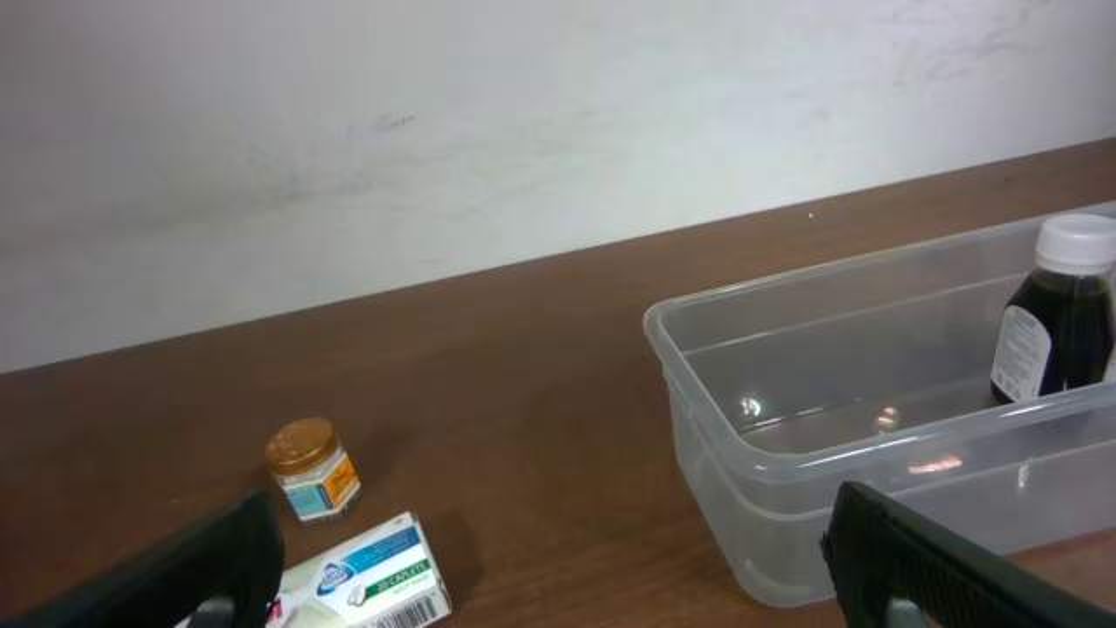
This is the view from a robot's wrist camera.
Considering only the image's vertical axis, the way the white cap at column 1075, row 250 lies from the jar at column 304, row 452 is up.
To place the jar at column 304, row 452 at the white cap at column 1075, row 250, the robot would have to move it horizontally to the right in the image.
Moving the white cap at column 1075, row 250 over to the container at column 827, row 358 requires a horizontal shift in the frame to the left.
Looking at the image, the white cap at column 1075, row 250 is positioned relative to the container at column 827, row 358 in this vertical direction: up.
